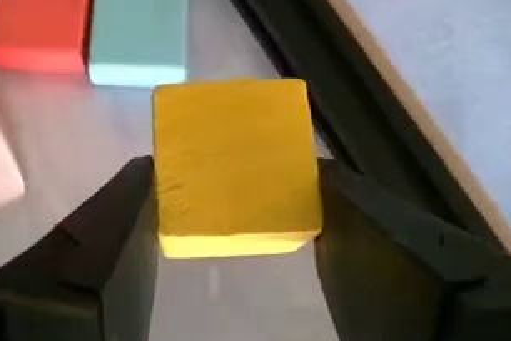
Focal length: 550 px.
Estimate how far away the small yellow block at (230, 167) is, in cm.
10.1
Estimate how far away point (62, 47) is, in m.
0.162
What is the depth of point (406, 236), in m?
0.072
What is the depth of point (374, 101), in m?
0.158
